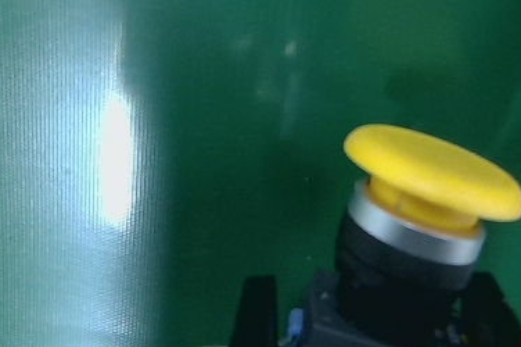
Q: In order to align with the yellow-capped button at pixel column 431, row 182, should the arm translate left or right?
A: right
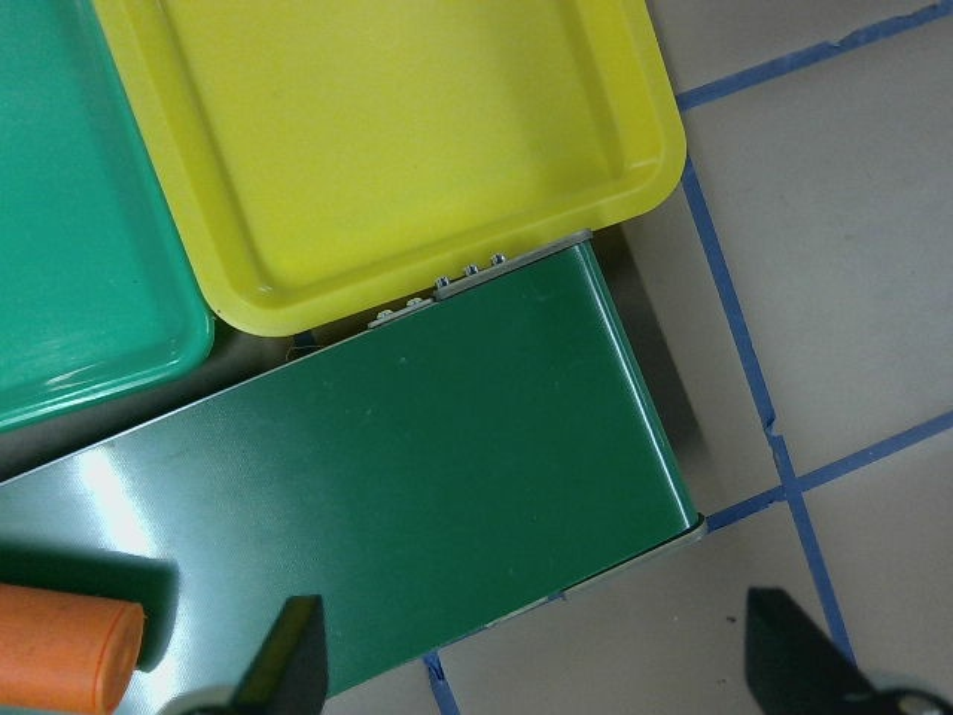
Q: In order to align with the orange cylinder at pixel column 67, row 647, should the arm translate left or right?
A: left
